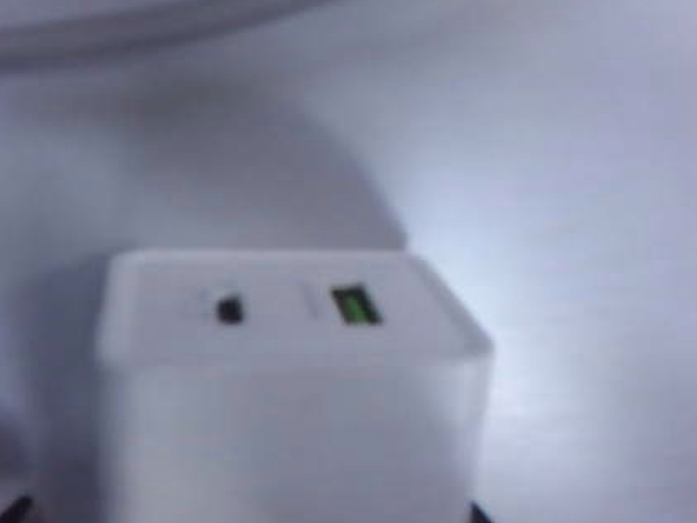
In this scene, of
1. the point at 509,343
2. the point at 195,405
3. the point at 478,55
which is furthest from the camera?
the point at 509,343

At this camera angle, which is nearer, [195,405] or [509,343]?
[195,405]

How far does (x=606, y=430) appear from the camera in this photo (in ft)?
0.442

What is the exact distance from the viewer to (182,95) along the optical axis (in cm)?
9.6

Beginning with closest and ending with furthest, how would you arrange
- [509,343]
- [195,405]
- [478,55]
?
[195,405] → [478,55] → [509,343]

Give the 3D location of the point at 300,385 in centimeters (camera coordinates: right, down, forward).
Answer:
(-0.5, 1.3, 8.0)

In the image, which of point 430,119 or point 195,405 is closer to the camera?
point 195,405

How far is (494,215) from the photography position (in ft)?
0.368

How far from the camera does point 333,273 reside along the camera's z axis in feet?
0.341

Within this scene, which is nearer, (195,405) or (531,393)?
(195,405)

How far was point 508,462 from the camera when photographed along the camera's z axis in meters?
0.133

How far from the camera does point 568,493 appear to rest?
0.456 ft

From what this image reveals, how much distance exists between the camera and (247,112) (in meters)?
0.099

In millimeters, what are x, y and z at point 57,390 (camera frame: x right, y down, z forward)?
(-42, 19, 110)

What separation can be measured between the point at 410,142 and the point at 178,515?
2.21 inches

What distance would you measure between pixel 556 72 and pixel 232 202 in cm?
4.9

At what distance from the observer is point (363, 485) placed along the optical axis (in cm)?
8.6

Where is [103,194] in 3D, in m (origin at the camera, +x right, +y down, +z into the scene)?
(-0.033, -0.009, 0.100)

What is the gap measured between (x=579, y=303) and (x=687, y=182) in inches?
0.96

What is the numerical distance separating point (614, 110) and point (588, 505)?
2.86 inches

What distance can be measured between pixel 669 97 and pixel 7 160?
0.092 meters

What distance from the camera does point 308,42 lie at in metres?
0.097

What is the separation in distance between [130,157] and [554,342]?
0.072m
